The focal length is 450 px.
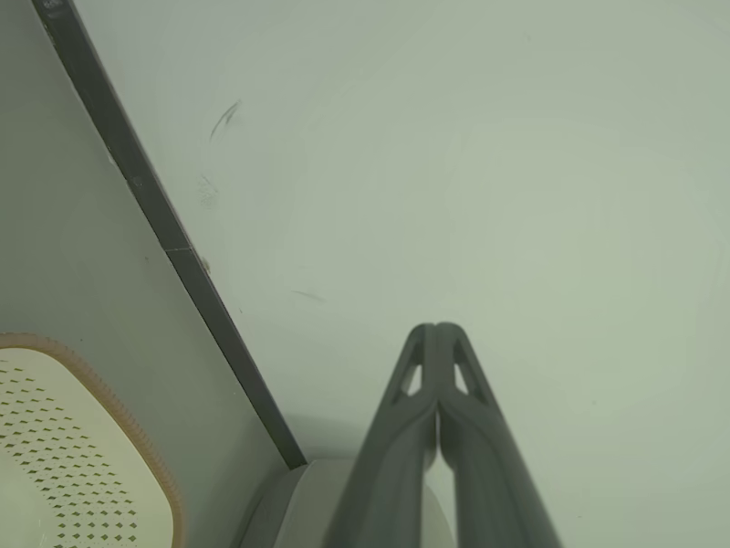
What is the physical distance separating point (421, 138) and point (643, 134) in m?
0.248

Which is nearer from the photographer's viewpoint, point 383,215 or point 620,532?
point 383,215

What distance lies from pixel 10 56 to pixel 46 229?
0.173 m

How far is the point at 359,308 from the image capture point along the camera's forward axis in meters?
0.664

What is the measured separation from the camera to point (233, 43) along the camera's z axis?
50.2 centimetres

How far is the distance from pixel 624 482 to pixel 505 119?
2.286 feet

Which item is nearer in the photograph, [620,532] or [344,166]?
[344,166]

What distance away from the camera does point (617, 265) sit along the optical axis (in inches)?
20.63

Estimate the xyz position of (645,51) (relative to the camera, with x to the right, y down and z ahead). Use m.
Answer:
(0.278, -0.224, 0.395)

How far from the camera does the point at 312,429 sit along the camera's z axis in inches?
33.59

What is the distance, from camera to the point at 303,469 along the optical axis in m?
0.795

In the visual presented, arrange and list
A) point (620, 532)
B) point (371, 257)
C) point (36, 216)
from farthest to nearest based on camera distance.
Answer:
point (620, 532)
point (371, 257)
point (36, 216)

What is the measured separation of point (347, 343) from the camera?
710 mm

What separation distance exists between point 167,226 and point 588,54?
1.870ft

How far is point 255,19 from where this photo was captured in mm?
482

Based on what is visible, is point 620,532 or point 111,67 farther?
point 620,532

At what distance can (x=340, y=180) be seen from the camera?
55.9 cm

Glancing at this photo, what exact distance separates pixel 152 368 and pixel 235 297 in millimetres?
146

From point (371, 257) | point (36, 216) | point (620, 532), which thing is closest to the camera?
point (36, 216)

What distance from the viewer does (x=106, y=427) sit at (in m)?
0.412

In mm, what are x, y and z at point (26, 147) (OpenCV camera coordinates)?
(-339, -128, 489)

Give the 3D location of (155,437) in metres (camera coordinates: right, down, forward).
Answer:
(-0.274, 0.217, 0.628)

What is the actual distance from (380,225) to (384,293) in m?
0.109
